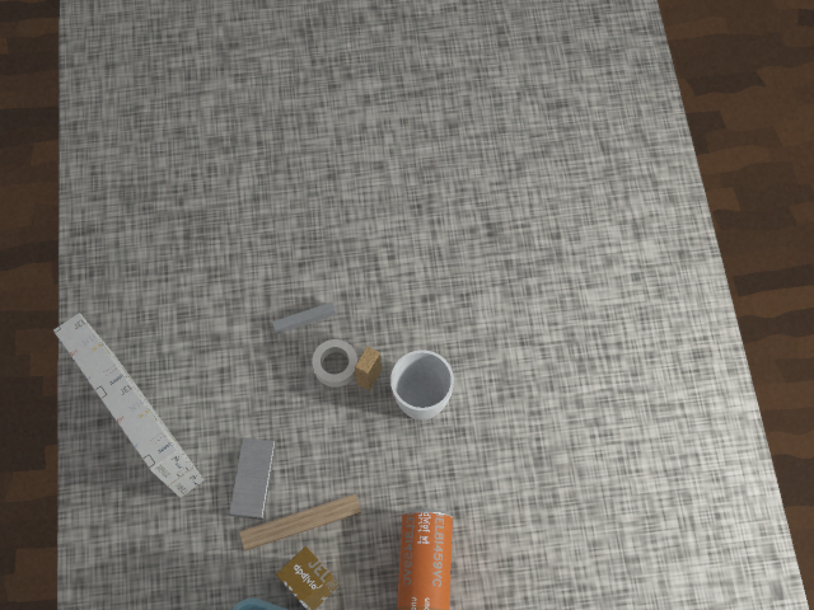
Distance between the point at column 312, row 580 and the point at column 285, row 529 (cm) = 12.1 cm
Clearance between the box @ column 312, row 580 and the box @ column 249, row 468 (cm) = 6.9 cm
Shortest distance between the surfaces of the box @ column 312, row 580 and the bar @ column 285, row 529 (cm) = 3.2 cm
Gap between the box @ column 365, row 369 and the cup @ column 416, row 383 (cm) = 2.3 cm
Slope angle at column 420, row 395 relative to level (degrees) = 0 degrees
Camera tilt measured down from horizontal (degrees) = 69 degrees
